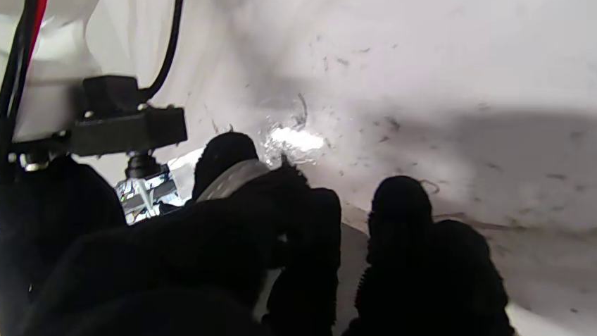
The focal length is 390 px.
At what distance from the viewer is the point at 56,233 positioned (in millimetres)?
166

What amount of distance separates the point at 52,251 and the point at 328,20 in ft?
0.566

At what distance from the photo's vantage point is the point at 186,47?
398 millimetres

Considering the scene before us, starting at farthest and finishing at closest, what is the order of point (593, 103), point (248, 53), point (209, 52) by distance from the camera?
point (209, 52) → point (248, 53) → point (593, 103)

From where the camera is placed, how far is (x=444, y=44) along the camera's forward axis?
0.149m

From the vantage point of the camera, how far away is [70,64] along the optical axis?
178 millimetres

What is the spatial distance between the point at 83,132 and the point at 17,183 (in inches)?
1.75

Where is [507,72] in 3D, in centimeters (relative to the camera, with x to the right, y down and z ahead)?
(6.6, -3.0, 13.4)

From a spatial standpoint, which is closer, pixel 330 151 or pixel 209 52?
pixel 330 151

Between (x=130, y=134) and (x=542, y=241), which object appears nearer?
(x=542, y=241)

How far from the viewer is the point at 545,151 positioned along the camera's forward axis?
133mm

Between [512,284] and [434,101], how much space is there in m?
0.078

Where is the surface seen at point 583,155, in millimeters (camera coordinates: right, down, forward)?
(82, -3, 124)

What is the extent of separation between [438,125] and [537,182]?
0.135ft

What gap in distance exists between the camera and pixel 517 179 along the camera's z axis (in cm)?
14.5

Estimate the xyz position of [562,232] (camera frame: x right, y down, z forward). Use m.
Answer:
(0.086, 0.022, 0.138)

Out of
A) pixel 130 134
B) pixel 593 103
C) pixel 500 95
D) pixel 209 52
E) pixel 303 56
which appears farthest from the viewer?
pixel 209 52

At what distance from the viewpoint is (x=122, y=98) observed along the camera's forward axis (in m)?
0.186

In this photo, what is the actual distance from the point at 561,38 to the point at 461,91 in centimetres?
3.6

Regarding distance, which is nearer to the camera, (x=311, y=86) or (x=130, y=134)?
(x=130, y=134)

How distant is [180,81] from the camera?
46.5 centimetres

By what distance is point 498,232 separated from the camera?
159 mm

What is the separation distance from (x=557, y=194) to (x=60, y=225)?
20.0 centimetres
